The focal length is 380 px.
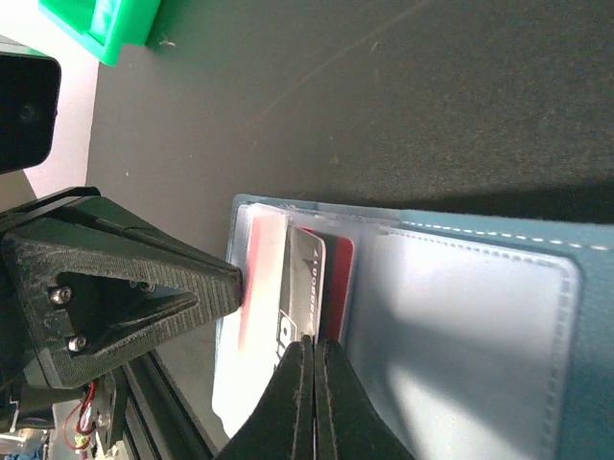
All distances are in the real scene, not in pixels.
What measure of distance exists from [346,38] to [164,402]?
0.249 metres

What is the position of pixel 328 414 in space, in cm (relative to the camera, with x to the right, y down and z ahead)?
(0.4, 3.0, 6.2)

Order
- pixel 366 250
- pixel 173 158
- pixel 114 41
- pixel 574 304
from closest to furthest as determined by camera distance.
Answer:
pixel 574 304
pixel 366 250
pixel 173 158
pixel 114 41

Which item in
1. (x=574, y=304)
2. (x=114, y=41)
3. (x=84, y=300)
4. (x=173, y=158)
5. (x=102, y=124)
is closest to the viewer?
(x=574, y=304)

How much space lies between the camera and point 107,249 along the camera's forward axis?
0.121m

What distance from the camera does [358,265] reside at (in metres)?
0.108

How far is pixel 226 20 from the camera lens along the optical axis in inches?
8.08

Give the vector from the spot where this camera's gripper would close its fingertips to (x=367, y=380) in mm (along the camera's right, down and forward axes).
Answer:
(15, 8, 8)

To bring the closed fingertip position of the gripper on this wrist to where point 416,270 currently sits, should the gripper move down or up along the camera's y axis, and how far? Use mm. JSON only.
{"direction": "up", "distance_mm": 23}

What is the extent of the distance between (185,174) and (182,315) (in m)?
0.128

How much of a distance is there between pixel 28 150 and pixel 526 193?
0.560 ft

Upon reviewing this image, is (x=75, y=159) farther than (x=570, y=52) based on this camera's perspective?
Yes

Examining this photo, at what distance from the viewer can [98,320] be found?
138 millimetres

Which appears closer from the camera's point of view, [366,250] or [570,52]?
[570,52]

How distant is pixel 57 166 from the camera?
57.4cm

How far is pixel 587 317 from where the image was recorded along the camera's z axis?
68 mm

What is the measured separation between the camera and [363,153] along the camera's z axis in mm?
120

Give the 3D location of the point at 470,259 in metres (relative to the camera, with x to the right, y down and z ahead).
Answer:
(0.038, 0.006, 0.084)

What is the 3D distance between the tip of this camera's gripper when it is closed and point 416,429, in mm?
30

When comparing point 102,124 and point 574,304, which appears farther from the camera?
point 102,124

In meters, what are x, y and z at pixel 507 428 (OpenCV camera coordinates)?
(0.042, 0.041, 0.077)

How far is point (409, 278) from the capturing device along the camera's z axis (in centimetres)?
9.5

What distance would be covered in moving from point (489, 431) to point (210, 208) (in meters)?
0.165

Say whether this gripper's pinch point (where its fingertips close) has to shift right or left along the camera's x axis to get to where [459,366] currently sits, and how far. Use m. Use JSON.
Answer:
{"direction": "right", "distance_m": 0.032}

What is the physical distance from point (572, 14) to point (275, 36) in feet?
0.389

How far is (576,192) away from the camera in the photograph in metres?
0.074

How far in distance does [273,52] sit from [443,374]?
145mm
